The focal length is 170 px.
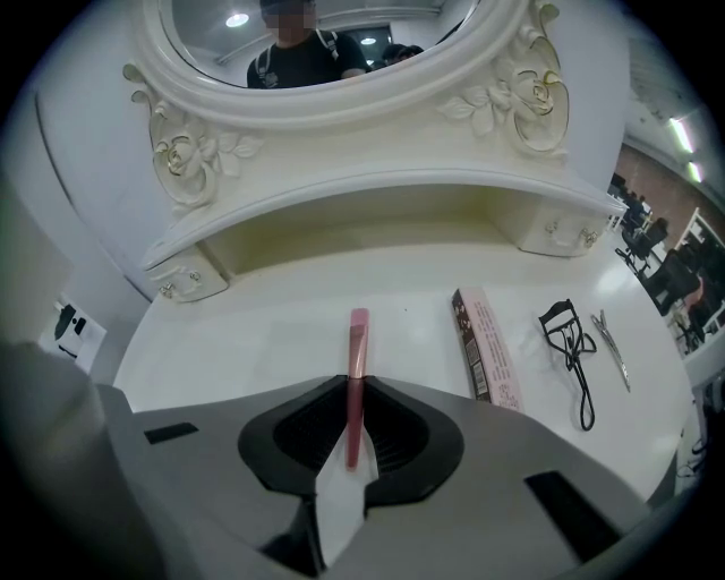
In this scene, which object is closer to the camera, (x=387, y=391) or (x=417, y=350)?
(x=387, y=391)

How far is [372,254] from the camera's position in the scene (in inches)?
7.75

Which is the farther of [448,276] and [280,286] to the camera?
[280,286]

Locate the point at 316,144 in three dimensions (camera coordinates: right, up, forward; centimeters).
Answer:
(-5.5, 18.8, 17.5)

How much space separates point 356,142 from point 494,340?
25.1 centimetres

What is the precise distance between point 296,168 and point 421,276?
0.215m

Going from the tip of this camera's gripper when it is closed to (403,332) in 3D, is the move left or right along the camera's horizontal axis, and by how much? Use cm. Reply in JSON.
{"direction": "right", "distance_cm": 4.1}

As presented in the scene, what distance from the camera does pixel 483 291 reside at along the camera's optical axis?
11.7cm

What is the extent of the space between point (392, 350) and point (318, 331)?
0.208 feet

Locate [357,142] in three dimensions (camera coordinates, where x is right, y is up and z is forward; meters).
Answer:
(-0.003, 0.187, 0.174)

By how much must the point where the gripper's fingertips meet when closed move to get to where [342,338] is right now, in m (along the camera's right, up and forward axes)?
(-0.007, 0.016, 0.028)

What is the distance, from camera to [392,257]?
0.187m

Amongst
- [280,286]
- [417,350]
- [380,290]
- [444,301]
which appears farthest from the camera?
[280,286]

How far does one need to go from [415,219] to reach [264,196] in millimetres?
197

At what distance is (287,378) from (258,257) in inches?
7.78

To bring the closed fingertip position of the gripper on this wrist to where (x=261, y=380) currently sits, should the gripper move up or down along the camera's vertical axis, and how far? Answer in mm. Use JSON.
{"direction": "down", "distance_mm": 19}

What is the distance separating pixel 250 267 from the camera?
22.7cm

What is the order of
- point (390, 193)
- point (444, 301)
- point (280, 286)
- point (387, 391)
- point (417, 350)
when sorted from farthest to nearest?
point (390, 193) > point (280, 286) > point (444, 301) > point (417, 350) > point (387, 391)

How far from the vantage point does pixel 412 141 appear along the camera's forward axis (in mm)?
168

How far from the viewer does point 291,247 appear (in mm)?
239

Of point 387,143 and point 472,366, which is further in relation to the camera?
point 387,143

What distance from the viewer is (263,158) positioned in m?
0.181

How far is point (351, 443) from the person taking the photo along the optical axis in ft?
0.317

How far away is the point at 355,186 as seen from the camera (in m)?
0.122

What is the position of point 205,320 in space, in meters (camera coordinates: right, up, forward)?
(-0.200, -0.037, 0.177)

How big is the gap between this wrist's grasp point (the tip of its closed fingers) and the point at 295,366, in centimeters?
4.8

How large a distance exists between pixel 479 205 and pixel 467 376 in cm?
24.5
